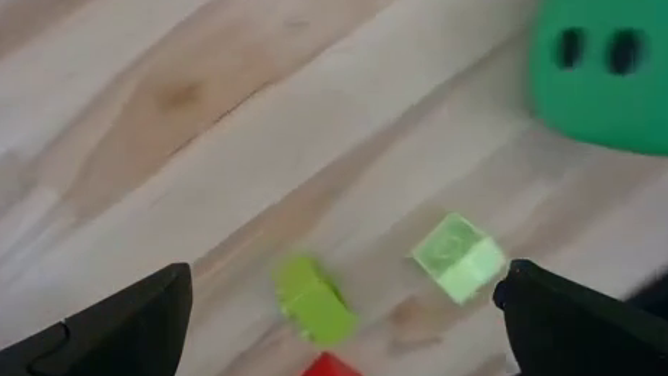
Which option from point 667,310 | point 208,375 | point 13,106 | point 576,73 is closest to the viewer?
point 13,106

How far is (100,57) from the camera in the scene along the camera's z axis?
180 mm

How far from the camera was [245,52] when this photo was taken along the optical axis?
0.195 metres

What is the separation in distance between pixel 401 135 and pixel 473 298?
0.108 m

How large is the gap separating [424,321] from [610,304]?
0.190 metres

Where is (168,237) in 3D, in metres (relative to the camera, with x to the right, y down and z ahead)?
(-0.076, 0.023, 0.210)

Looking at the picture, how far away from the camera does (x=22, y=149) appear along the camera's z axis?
182 mm

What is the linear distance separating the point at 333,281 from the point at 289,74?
10.6cm

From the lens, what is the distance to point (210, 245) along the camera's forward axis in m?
0.216

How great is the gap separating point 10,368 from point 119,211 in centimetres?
15.3

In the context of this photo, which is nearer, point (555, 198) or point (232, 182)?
point (232, 182)

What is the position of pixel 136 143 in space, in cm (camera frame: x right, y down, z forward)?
(-8.4, -1.9, 19.4)

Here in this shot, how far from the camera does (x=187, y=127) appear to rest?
19.7cm

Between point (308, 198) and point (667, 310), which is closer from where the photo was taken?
point (308, 198)

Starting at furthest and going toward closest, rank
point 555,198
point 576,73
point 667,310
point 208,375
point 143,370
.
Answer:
point 667,310 → point 555,198 → point 208,375 → point 576,73 → point 143,370

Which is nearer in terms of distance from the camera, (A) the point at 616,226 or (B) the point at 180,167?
(B) the point at 180,167

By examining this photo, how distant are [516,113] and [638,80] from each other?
6.8 cm

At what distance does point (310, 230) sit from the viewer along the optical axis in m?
0.228

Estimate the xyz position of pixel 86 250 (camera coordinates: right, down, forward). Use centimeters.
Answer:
(-11.1, 2.8, 20.1)

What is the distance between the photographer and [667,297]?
0.305m

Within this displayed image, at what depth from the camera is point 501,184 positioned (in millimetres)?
249

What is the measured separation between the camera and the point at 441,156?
0.235 metres

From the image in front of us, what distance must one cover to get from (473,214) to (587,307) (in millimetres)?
172
